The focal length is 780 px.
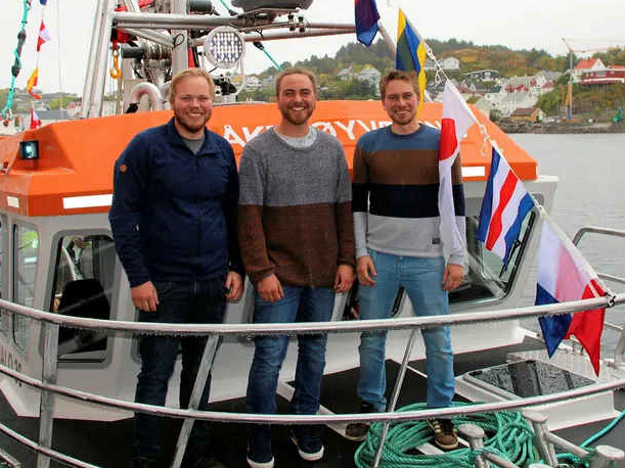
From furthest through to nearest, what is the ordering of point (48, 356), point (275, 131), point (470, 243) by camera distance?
point (470, 243) → point (275, 131) → point (48, 356)

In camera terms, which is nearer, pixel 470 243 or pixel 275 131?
pixel 275 131

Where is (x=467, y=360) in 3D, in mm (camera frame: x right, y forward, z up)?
(1051, 5263, -854)

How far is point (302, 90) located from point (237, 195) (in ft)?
1.81

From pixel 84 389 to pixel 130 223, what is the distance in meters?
1.56

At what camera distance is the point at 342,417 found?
2.70 m

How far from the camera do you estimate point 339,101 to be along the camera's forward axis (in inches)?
193

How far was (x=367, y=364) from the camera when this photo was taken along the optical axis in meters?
4.03

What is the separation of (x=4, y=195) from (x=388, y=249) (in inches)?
84.7

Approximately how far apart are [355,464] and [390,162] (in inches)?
56.1

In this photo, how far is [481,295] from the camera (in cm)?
549

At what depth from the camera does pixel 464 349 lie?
5.46m

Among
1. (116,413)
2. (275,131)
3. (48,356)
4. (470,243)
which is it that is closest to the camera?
(48,356)

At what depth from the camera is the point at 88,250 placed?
4637 millimetres

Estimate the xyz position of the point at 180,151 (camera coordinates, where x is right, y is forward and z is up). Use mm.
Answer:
(-570, 3405, 357)

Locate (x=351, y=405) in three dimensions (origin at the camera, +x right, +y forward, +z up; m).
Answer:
(0.22, 4.48, -0.98)

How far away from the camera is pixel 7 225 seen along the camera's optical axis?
15.9ft

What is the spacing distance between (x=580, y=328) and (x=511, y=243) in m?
0.62

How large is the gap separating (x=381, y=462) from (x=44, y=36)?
8.74 metres

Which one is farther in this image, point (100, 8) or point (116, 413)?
point (100, 8)

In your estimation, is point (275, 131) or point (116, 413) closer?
point (275, 131)

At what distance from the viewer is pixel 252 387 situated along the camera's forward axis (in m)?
3.66

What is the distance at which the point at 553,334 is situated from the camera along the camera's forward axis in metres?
3.24
